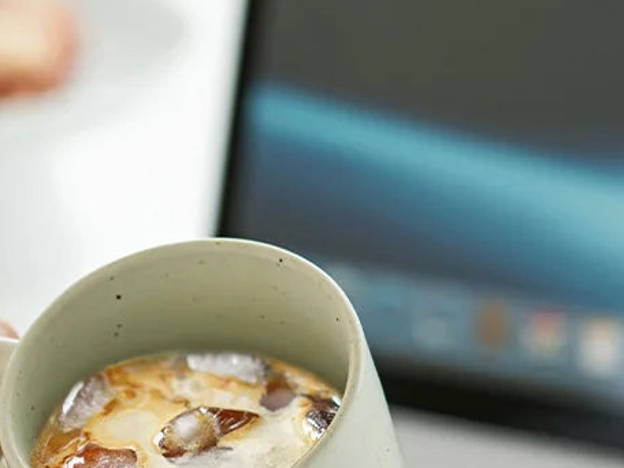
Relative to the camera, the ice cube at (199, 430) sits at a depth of 0.566 meters.
